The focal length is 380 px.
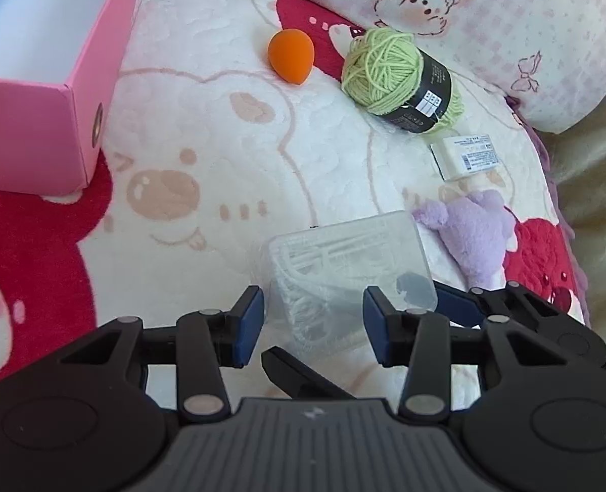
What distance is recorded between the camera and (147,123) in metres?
0.236

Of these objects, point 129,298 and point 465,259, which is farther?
point 465,259

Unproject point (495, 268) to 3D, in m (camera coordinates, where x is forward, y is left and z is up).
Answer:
(0.304, -0.170, -0.024)

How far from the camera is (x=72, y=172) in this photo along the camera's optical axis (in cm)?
16.6

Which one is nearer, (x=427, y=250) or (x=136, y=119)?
(x=136, y=119)

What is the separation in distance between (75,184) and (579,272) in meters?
0.558

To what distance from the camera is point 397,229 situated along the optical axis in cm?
19.2

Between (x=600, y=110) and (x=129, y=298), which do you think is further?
(x=600, y=110)

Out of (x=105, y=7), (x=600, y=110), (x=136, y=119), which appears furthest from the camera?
(x=600, y=110)

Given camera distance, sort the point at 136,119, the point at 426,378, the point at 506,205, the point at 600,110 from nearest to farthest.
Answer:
the point at 426,378
the point at 136,119
the point at 506,205
the point at 600,110

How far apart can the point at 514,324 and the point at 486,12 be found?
16.76 inches

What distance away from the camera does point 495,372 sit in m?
0.075

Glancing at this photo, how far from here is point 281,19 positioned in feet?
1.040

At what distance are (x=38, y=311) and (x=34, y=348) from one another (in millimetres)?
21

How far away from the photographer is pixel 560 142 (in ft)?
2.173

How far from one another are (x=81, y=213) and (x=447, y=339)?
0.208 meters

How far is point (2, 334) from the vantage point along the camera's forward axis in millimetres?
157

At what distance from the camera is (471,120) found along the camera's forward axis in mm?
408

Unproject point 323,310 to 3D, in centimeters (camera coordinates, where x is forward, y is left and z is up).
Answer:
(16.3, -0.9, -2.8)

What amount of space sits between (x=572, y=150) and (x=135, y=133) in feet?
2.697

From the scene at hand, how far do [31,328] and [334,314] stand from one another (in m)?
0.166

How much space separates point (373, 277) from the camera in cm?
17.8

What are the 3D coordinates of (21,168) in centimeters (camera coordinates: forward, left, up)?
(15.4, 14.8, 3.6)
